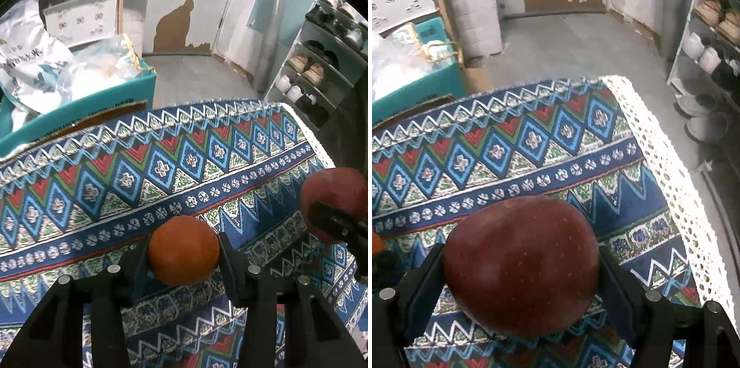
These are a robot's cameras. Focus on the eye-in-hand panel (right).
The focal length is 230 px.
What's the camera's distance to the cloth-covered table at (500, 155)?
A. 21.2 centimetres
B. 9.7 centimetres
A.

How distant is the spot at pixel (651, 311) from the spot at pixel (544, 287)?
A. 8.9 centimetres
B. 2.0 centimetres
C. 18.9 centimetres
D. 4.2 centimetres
D.

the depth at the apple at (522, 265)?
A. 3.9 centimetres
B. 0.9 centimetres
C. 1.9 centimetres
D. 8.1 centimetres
D.

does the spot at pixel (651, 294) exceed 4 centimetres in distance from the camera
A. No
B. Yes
B.

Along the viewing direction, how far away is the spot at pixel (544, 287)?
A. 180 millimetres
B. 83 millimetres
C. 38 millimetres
B.

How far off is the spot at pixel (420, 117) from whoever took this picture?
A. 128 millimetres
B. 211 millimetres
B.

